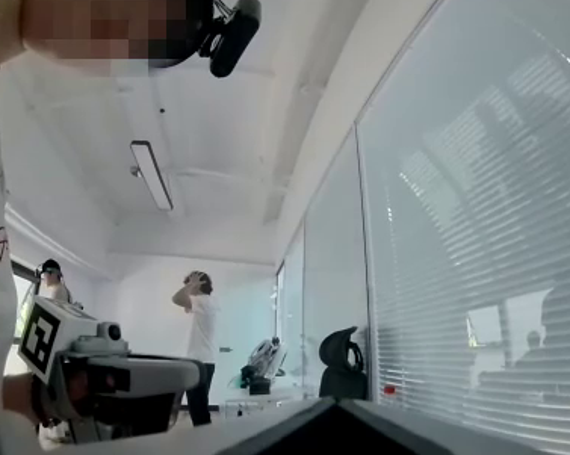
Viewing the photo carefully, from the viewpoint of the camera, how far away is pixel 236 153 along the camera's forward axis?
315.1 cm

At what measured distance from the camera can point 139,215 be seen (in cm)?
428.4

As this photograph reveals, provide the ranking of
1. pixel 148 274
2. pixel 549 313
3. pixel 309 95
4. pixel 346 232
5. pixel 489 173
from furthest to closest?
pixel 148 274 → pixel 309 95 → pixel 346 232 → pixel 489 173 → pixel 549 313

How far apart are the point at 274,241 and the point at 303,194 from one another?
2.091m

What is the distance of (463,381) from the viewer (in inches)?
13.92

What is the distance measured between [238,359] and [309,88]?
3798mm

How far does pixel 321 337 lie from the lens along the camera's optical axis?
1364 millimetres

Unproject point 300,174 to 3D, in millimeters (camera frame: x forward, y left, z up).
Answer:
(2839, -170, 639)

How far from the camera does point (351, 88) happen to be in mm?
1563

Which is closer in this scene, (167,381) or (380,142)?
(167,381)

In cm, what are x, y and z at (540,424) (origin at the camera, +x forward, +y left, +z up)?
(14.2, -45.5, -33.4)

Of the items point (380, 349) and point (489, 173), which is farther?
point (380, 349)

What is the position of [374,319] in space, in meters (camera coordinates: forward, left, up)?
(0.811, -0.351, -0.364)

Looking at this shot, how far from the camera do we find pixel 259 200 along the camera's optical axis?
4077 mm

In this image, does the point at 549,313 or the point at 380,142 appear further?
the point at 380,142

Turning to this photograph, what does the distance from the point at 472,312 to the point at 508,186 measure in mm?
316

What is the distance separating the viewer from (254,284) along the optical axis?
4.012 meters

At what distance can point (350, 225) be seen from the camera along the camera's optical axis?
122.0 centimetres

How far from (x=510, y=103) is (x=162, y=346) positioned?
4433mm

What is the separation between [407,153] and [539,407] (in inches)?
35.17

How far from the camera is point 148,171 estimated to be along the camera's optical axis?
2551 millimetres

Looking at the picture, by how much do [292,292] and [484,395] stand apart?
2224mm

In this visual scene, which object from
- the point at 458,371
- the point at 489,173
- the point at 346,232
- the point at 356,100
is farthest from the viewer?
the point at 356,100
